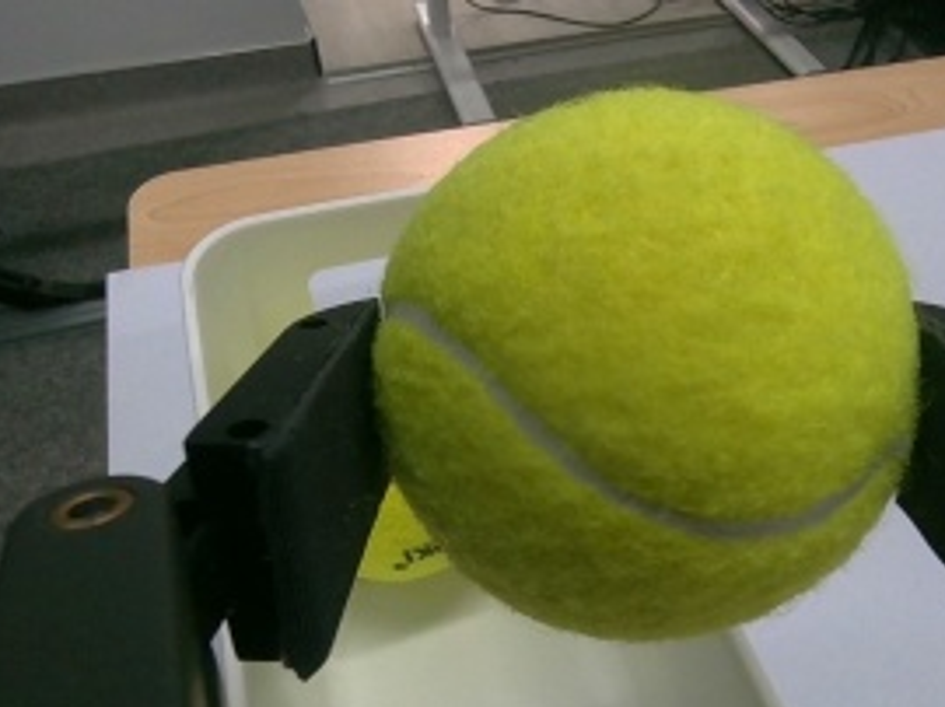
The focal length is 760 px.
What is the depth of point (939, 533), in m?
0.100
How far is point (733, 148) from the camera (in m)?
0.086
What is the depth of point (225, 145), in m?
1.488
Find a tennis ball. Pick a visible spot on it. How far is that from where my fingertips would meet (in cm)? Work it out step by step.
Where the fingertips would meet: at (621, 387), depth ≈ 10.8 cm
Tennis ball: at (645, 337), depth ≈ 7.9 cm
Forward = object depth - fingertip depth = 7.9 - 10.8 = -2.9 cm
Right of the fingertips ≈ 0.1 cm
Down from the fingertips ≈ -0.4 cm
Distance = √(forward² + right² + down²) = √((-2.9)² + 0.1² + (-0.4)²) = 2.9 cm
